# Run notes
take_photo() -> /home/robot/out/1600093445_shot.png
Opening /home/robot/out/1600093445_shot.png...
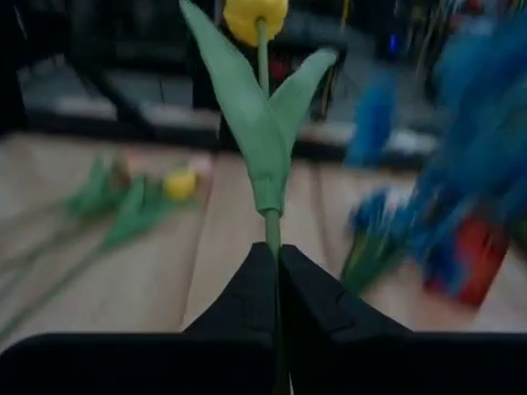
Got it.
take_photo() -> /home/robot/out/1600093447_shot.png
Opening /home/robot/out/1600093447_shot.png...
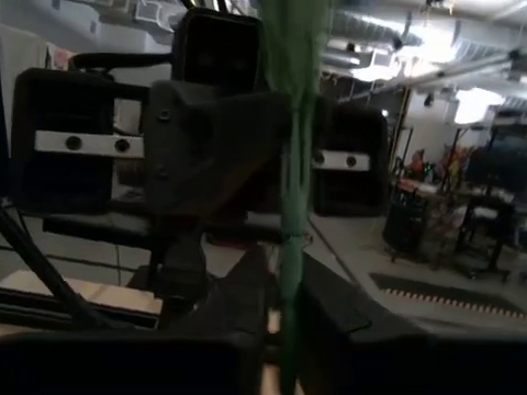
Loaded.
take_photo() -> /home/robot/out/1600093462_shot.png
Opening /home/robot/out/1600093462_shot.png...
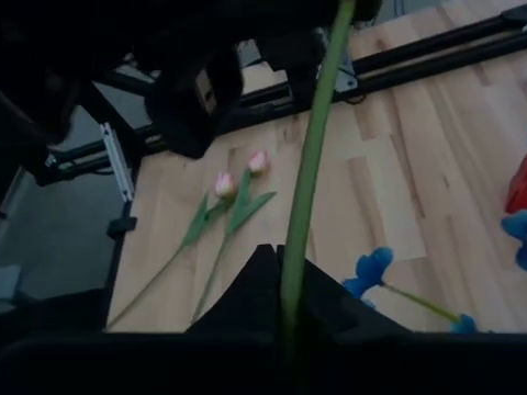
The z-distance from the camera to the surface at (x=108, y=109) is 630 mm.
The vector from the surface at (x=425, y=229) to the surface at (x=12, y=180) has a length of 2617 mm.
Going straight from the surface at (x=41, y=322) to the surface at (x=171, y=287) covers 501 mm.
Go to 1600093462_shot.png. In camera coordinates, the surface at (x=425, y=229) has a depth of 460 mm.
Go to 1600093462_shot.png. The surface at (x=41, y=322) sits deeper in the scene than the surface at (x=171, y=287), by 274 mm.
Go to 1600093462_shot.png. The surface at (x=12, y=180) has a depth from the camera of 2271 mm.
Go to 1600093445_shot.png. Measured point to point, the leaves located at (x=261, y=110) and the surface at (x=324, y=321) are 78 mm apart.
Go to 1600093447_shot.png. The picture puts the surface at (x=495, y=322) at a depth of 2909 mm.
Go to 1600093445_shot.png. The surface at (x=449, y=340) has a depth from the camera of 35 mm.
